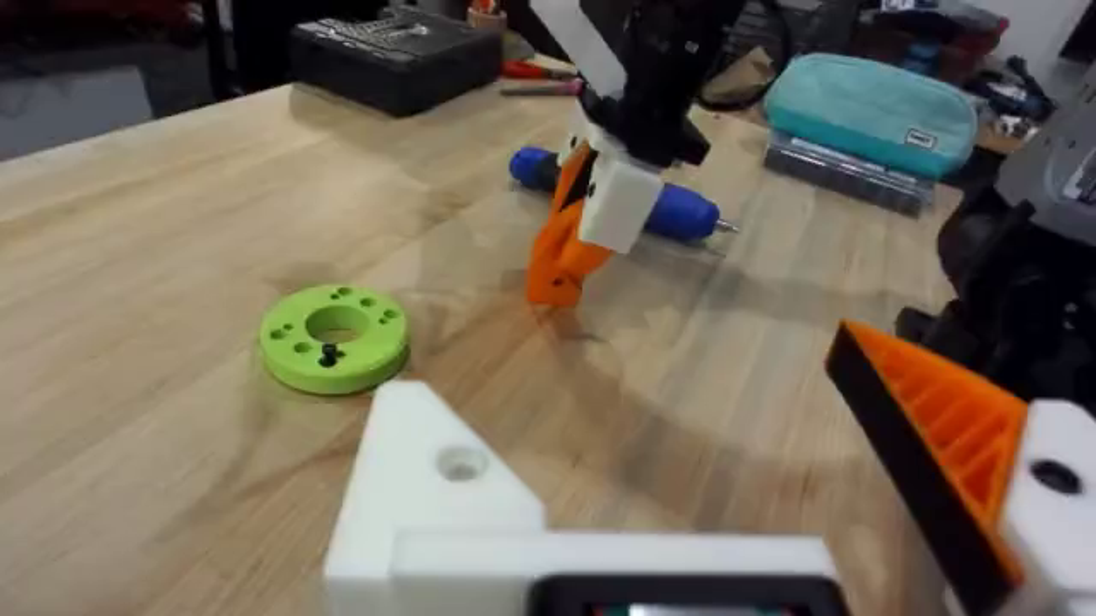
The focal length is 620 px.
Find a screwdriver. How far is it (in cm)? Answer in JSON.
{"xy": [682, 219], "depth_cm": 56.5}
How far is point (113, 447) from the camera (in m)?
0.32
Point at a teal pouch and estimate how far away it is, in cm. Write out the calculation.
Position in the image: (858, 105)
Opposite edges: (778, 80), (974, 143)
Span in the image = sqrt((974 - 778)^2 + (143 - 80)^2) = 206 px
Real span: about 23.7 cm
Distance from the camera = focal length * real span / span in the image = 620 * 23.7 / 206 = 71.3 cm
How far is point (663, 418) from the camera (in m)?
0.40
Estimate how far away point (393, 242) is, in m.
0.51
